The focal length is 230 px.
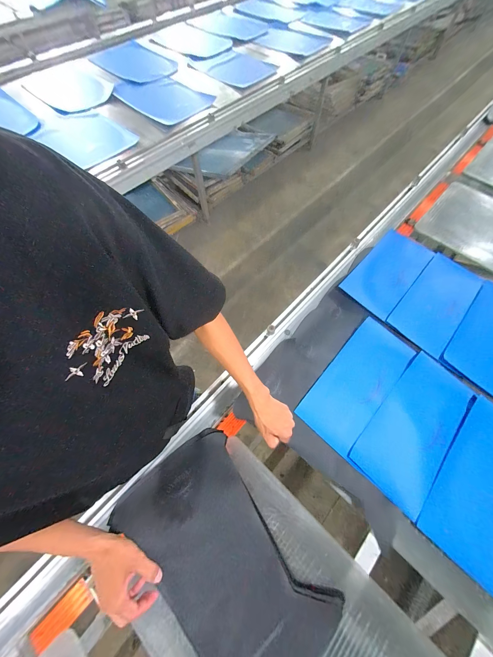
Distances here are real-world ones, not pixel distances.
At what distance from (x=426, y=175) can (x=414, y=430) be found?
1.118 metres

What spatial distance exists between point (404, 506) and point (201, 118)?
1833 millimetres

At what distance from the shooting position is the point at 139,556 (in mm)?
395

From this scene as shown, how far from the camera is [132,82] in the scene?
1478 mm

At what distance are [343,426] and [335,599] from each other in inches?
13.28

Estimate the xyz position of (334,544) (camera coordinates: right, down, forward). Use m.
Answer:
(0.205, 0.502, 0.524)

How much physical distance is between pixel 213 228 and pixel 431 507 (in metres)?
2.114

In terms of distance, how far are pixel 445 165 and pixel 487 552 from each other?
1564mm

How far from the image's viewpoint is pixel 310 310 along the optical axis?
30.00 inches

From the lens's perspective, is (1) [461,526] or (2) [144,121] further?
(2) [144,121]

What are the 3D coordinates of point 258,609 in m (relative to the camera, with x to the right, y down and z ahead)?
(0.025, 0.589, 0.472)

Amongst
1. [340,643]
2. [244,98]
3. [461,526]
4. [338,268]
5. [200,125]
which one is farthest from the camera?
[244,98]

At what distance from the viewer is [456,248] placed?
0.881 meters

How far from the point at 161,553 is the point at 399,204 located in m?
1.427

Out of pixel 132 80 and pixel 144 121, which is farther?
pixel 132 80

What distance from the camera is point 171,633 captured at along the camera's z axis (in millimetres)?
465

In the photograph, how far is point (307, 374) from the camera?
0.660 metres

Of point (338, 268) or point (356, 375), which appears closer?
point (356, 375)

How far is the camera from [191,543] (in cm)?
52.2

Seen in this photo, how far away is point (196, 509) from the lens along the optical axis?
0.549m

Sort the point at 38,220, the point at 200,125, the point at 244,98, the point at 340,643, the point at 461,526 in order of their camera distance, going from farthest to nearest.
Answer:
1. the point at 244,98
2. the point at 200,125
3. the point at 461,526
4. the point at 340,643
5. the point at 38,220

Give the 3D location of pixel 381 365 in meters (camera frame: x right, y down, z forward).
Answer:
(0.412, 0.112, 0.685)

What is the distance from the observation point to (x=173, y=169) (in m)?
1.937
